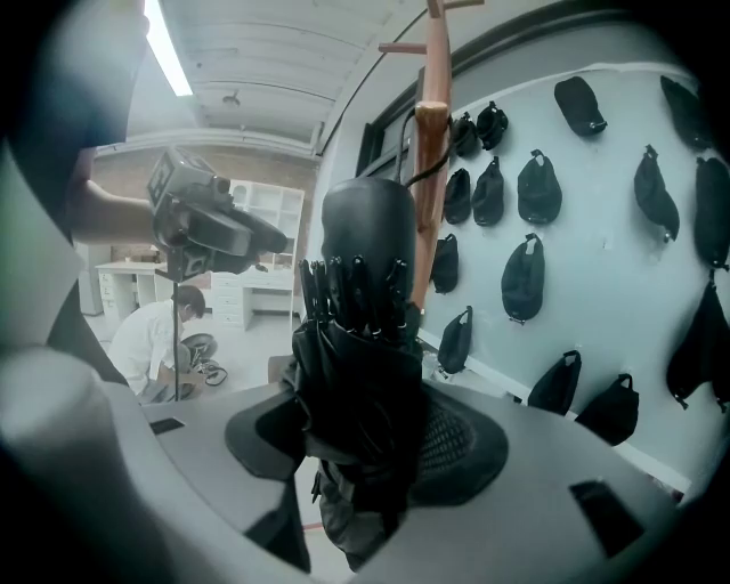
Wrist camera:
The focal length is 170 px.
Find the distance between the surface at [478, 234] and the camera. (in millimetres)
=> about 611 millimetres
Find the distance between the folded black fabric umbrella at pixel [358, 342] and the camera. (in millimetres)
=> about 79 millimetres
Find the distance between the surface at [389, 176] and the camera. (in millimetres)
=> about 1126 millimetres
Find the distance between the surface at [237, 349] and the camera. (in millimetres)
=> about 1531 millimetres
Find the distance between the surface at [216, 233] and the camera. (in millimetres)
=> about 128 millimetres
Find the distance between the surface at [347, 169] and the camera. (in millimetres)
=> about 1579 millimetres
